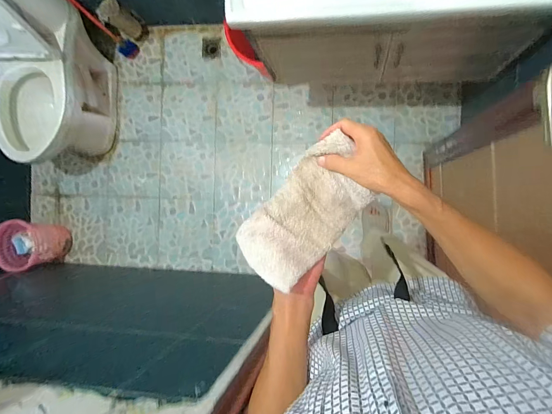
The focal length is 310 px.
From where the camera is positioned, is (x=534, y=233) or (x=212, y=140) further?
(x=212, y=140)

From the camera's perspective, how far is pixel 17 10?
1.213 metres

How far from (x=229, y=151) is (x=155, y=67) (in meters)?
0.587

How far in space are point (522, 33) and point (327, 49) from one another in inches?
31.06

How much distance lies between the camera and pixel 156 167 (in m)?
1.722

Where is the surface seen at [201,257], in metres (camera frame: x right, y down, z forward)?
(-0.374, 0.258, 1.644)

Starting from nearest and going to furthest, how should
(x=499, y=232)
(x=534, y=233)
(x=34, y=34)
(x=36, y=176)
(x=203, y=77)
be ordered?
(x=534, y=233) → (x=499, y=232) → (x=34, y=34) → (x=203, y=77) → (x=36, y=176)

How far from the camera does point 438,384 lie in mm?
260

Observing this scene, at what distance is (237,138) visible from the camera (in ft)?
5.324

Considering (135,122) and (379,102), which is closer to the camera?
(379,102)

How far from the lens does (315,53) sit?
141.4cm

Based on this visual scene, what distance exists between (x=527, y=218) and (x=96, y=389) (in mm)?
937

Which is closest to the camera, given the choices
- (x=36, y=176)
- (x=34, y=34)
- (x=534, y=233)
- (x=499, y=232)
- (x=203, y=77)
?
(x=534, y=233)

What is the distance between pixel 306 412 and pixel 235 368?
434mm

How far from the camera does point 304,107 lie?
5.061 ft

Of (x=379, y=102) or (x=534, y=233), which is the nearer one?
(x=534, y=233)

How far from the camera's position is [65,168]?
1.830 metres

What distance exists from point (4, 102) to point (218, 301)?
1265 millimetres

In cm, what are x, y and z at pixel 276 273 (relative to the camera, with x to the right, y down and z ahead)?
(0.3, 9.7, 45.9)

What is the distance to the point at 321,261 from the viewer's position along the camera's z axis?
0.487 m

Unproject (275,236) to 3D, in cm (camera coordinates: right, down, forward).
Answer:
(0.1, 4.3, 46.9)

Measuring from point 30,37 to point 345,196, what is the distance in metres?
1.414

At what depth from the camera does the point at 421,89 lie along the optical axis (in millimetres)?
1375
